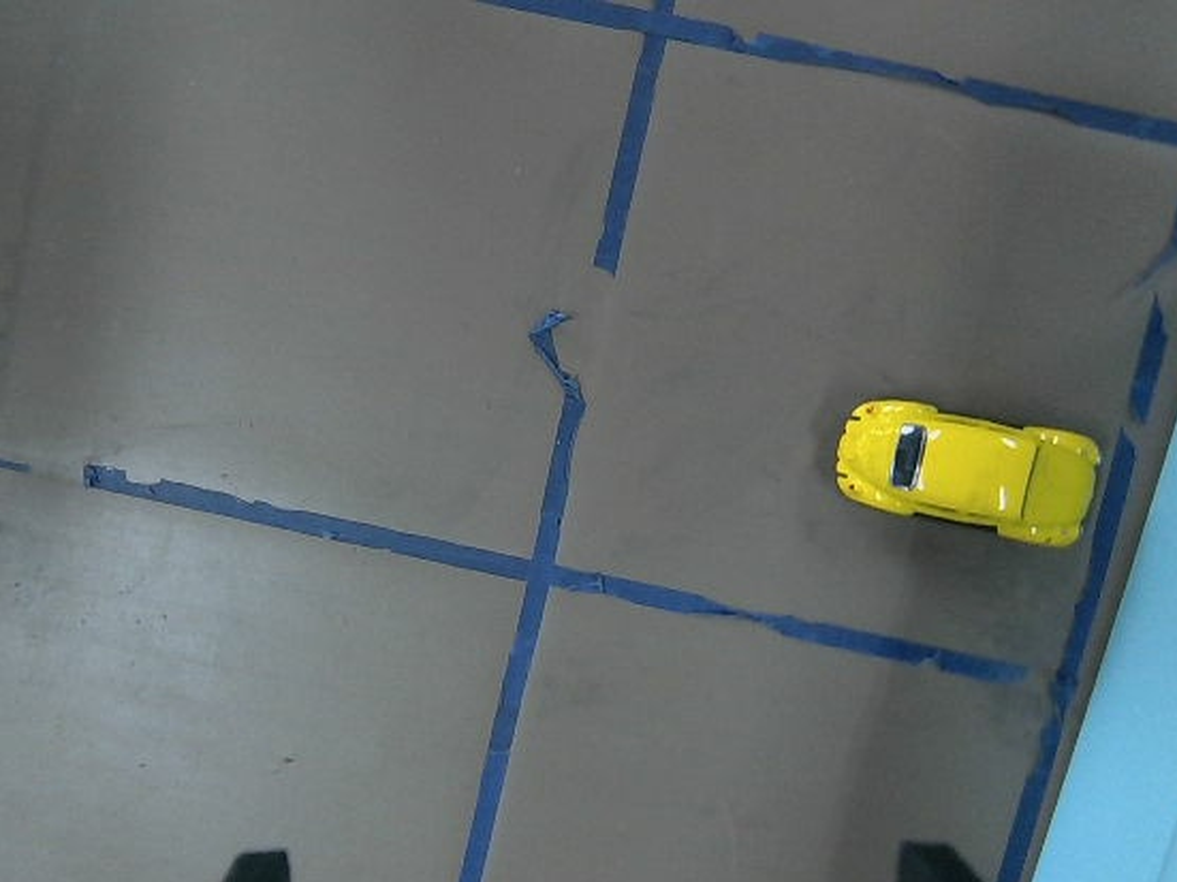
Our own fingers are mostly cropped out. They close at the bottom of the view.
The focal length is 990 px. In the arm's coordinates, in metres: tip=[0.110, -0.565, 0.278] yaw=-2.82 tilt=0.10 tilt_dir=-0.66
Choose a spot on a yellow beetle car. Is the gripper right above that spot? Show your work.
Yellow beetle car: at (911, 458)
Going straight down, the gripper lands at: (580, 635)
Error right in the image ≈ 0.135 m
Error up in the image ≈ 0.076 m
Image right, in the arm's axes = (cos(yaw), sin(yaw)) = (cos(-2.82), sin(-2.82)) = (-0.949, -0.316)
Image up, in the arm's axes = (-sin(yaw), cos(yaw)) = (0.316, -0.949)
Move = error right * image right + error up * image up = 0.135 * (-0.949, -0.316) + 0.076 * (0.316, -0.949) = (-0.104, -0.115) m
Target = tip + move = (0.110, -0.565) + (-0.104, -0.115) = (0.006, -0.680) m
Length of the move = sqrt((-0.104)^2 + (-0.115)^2) = 0.155 m
Lined up (within 0.02 m)? 0.155 >= 0.02, so no
